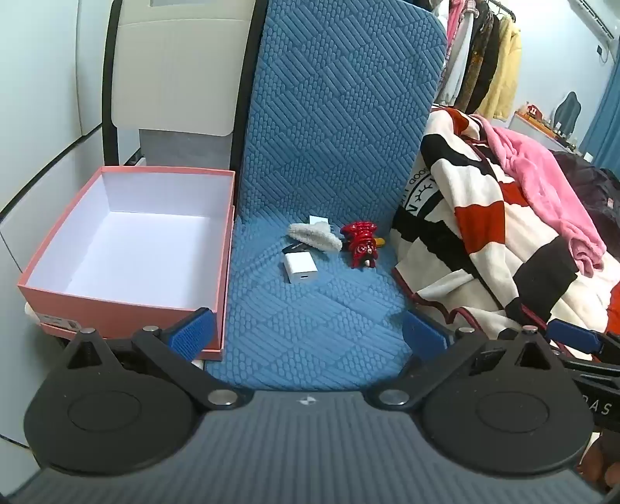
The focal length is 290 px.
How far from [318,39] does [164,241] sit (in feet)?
1.571

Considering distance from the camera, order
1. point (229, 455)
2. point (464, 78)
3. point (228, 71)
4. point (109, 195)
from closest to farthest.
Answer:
point (229, 455), point (228, 71), point (109, 195), point (464, 78)

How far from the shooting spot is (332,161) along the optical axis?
569 millimetres

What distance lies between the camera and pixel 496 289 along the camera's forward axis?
35.8 cm

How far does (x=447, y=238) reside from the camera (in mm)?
483

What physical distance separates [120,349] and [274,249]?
497 mm

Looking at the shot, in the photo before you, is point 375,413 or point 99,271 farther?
point 99,271

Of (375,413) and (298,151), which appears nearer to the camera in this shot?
(375,413)

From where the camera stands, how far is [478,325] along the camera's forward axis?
0.342m

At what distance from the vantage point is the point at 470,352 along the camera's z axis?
0.238ft

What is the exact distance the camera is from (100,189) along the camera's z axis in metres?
0.494

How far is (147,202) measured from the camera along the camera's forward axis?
21.94 inches

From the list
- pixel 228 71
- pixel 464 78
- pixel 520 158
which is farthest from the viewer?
pixel 464 78

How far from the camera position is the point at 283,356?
40.4 cm

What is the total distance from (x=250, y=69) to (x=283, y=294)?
0.404m

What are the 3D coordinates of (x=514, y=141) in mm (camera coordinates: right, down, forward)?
(706, -357, 780)

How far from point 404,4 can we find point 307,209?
0.485 meters

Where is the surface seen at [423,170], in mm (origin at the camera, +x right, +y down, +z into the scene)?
(268, -175, 639)

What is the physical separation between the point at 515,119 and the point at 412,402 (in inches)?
101.57

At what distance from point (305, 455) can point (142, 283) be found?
1.624 ft

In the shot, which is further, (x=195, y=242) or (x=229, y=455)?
(x=195, y=242)

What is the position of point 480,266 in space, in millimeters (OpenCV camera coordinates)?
(265, 33, 399)

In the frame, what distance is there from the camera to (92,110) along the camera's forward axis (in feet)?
1.808
